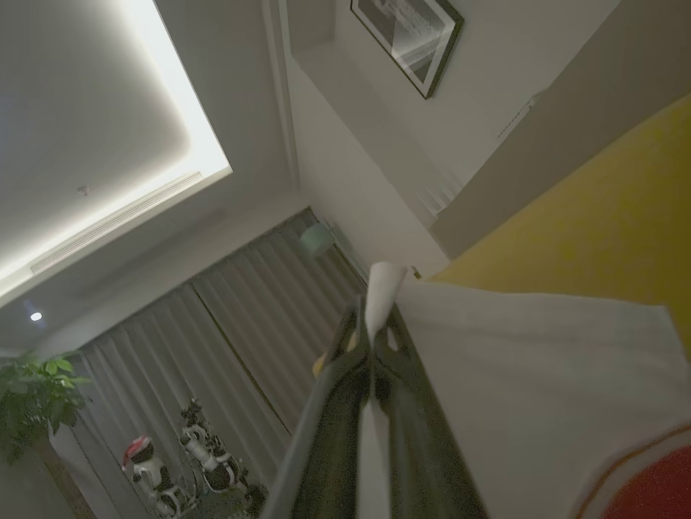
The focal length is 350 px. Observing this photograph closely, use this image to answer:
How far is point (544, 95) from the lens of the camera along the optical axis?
2.828ft

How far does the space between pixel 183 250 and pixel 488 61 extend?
3174mm

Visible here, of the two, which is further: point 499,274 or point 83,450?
point 83,450

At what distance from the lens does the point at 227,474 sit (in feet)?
7.707

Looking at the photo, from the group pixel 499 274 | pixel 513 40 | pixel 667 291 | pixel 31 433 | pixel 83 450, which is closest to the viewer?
pixel 667 291

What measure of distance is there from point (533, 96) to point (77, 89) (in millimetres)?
2185

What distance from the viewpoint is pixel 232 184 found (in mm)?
3183

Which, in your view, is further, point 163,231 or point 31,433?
point 163,231

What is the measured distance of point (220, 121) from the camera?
2511 mm

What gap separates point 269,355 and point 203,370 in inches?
24.11

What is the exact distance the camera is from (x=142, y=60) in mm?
1958

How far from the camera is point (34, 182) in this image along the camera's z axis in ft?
7.226

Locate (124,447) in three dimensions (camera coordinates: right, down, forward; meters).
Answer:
(-1.950, 1.660, 3.090)

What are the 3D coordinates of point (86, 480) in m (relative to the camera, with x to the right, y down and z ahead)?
(-2.115, 1.797, 2.823)

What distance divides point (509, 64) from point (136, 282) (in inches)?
138.33

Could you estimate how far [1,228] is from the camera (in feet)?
7.568

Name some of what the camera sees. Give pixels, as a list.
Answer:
- garment (543, 390)

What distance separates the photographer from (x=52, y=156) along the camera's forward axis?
6.983ft
